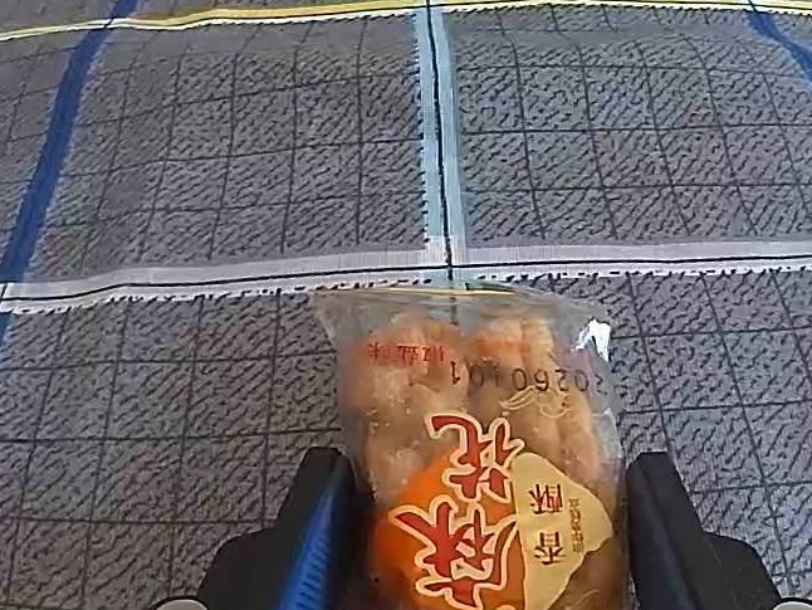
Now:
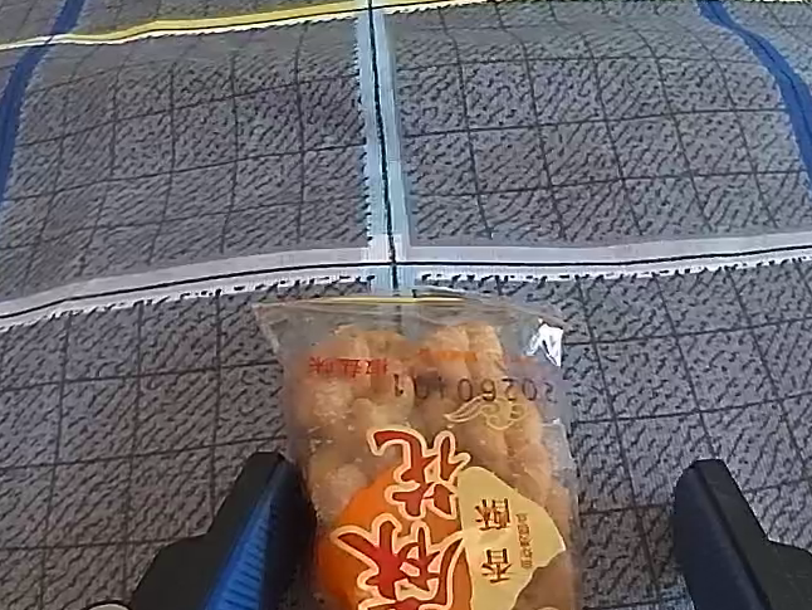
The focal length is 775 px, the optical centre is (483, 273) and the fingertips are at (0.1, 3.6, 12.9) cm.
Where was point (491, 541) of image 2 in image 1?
[544, 525]
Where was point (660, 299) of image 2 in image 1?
[706, 297]
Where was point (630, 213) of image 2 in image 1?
[678, 215]
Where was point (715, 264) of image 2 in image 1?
[760, 266]
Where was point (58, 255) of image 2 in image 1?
[115, 237]
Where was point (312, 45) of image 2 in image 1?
[373, 42]
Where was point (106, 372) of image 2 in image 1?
[162, 356]
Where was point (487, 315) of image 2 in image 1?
[538, 309]
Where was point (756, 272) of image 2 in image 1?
[799, 275]
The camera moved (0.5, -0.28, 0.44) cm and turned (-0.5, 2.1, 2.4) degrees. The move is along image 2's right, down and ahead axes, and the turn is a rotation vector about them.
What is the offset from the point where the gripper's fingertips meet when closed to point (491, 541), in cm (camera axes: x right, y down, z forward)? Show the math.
In image 1: (544, 525)
Lens distortion: small
Corrected for the turn = (544, 525) rotated by (0.5, -2.1, -2.4) degrees = (526, 515)
Disparity in x = 526 - 491 = 35 px
Pixels from centre = 526 - 483 = 43 px
Depth = (focal length * move right - pixels from centre * move ahead) / disparity = (775 * 0.5 - 43 * 0.44) / 35 = (387.5 - 18.92) / 35 = 368.58 / 35 = 10.5 cm
Right of the camera: about 0.1 cm
Down from the camera: about 3.8 cm
Offset = (right, down, depth) - fingertips = (0.1, 3.8, 10.5) - (0.1, 3.6, 12.9) = (0.0, 0.2, -2.4) cm
Between the fingers? yes
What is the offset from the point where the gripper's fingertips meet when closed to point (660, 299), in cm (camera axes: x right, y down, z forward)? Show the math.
In image 1: (706, 297)
Lens distortion: too large to triangulate
Estimated depth: about 15.1 cm
Right of the camera = (x - centre x) * depth / focal length = (660 - 483) * 15.1 / 775 = 3.4 cm
Down from the camera = (y - centre y) * depth / focal length = (299 - 273) * 15.1 / 775 = 0.5 cm
Offset = (right, down, depth) - fingertips = (3.4, 0.5, 15.1) - (0.1, 3.6, 12.9) = (3.3, -3.1, 2.2) cm
Between the fingers? no
